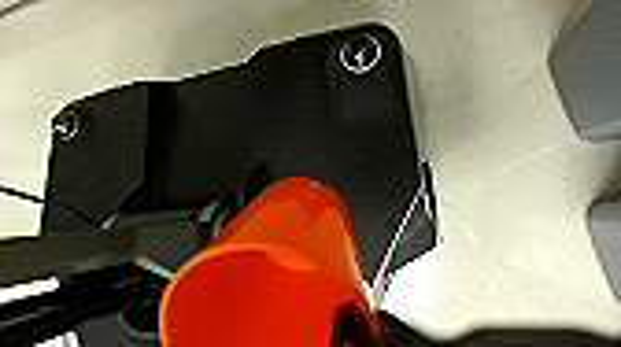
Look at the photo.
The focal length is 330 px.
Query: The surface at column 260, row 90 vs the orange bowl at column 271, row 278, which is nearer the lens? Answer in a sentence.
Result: Looking at the surface at column 260, row 90 and the orange bowl at column 271, row 278, what sits nearer the lens is the orange bowl at column 271, row 278.
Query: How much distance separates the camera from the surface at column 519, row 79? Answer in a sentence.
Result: The distance from the camera to the surface at column 519, row 79 comes out to 65.4 centimeters.
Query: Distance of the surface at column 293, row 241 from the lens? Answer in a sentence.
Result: Relative to the camera, the surface at column 293, row 241 sits at a depth of 12.6 centimeters.
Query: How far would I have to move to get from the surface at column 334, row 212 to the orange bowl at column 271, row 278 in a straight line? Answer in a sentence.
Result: Going straight from the surface at column 334, row 212 to the orange bowl at column 271, row 278 covers 4.9 centimeters.
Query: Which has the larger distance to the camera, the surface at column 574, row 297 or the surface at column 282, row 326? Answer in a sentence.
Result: Of the surface at column 574, row 297 and the surface at column 282, row 326, the camera is farther from the surface at column 574, row 297.
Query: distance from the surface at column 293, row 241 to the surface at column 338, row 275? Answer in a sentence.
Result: As the crow flies, the surface at column 293, row 241 to the surface at column 338, row 275 is 2.1 centimeters.
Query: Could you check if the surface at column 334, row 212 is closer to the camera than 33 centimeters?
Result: yes
